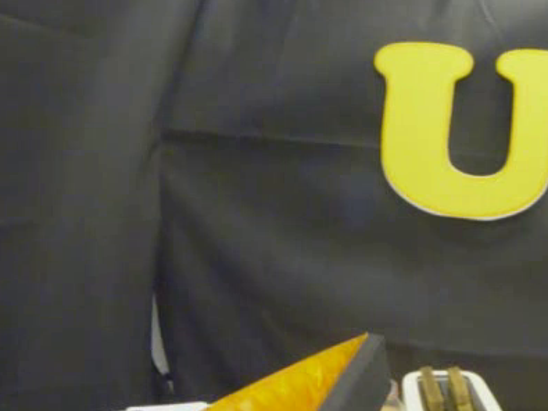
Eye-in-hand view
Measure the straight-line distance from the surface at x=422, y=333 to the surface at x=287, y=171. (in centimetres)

It's about 39.7 centimetres.

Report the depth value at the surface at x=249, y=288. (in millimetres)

Its depth is about 880 millimetres.

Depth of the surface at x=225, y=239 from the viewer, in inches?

35.2 inches, roughly.

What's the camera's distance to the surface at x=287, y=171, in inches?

The surface at x=287, y=171 sits about 31.6 inches away.

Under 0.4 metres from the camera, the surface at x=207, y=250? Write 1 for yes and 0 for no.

0

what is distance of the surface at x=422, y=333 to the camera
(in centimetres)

Around 70.5 centimetres.

